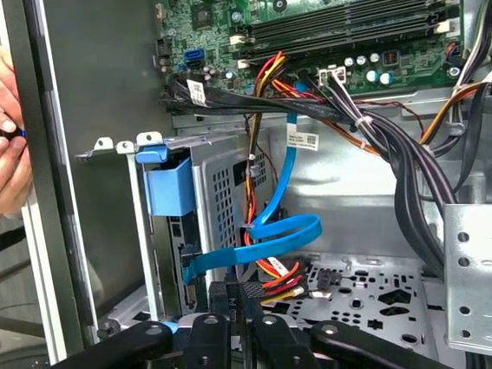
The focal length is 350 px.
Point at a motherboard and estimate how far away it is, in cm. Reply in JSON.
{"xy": [371, 17], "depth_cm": 24.8}
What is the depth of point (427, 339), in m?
0.199
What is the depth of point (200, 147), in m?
0.202
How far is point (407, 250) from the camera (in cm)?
28.6
